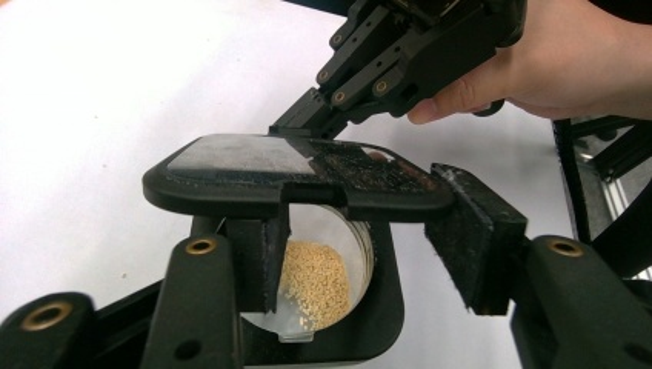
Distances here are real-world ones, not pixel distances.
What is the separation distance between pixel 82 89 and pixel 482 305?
297mm

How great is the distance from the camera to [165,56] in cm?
28.3

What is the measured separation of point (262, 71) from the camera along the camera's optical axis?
289 millimetres

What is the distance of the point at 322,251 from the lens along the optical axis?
204 millimetres

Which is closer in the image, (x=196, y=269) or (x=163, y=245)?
(x=196, y=269)

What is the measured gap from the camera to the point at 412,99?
0.154 meters

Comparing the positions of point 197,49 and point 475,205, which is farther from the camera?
point 197,49

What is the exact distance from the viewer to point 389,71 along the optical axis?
148 millimetres

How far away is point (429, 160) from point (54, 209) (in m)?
0.252

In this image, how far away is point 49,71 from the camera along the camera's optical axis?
0.256 m

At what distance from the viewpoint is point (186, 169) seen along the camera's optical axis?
0.078m

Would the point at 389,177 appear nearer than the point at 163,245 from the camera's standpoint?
Yes

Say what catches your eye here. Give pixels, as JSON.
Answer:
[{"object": "clear container", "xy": [326, 272]}]

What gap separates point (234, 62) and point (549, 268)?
0.287 metres

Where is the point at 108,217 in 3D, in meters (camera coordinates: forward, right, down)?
(0.199, -0.131, 0.020)

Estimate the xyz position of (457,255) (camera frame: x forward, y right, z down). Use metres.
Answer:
(0.086, 0.034, 0.018)

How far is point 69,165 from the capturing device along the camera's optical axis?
215 mm

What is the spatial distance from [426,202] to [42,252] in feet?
0.695
